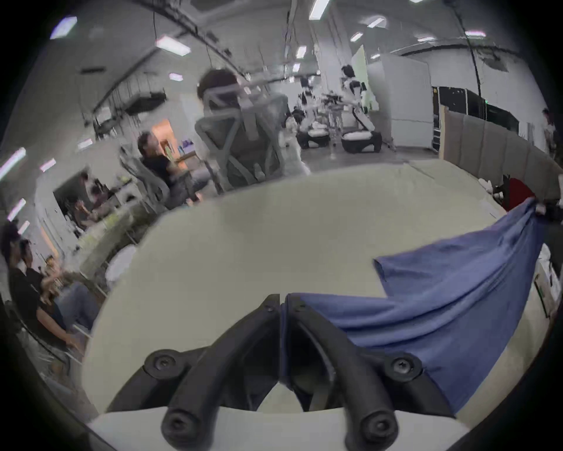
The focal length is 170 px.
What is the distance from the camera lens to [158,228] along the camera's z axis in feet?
2.76

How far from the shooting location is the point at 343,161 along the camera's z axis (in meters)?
2.33

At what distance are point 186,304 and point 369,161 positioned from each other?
102.73 inches

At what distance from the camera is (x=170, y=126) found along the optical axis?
4.77 metres

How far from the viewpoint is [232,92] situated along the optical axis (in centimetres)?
59.6

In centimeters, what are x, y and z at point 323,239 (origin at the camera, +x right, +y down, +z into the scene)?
(12.1, 3.8, 47.1)

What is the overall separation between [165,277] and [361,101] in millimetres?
3204

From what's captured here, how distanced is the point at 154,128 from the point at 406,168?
25.877ft

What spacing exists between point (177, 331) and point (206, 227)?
1.481 ft

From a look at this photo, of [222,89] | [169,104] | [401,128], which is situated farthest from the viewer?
[169,104]

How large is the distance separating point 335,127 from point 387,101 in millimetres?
1369

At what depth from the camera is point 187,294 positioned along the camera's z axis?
0.41m

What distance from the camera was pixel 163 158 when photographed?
1190 millimetres

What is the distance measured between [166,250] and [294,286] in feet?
1.96

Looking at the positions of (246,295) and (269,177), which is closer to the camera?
(246,295)

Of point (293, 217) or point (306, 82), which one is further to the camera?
point (306, 82)

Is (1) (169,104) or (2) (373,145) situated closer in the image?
(2) (373,145)

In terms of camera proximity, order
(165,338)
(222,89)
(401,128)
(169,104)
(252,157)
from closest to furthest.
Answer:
(165,338), (222,89), (252,157), (401,128), (169,104)

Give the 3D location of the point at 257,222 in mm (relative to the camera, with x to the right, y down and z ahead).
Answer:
(-91, -15, 620)

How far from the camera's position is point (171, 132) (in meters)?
4.93

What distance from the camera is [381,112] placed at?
2332 millimetres

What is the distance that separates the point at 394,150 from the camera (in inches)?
92.09

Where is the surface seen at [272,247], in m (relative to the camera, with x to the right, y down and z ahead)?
(-0.029, 0.065, 0.494)
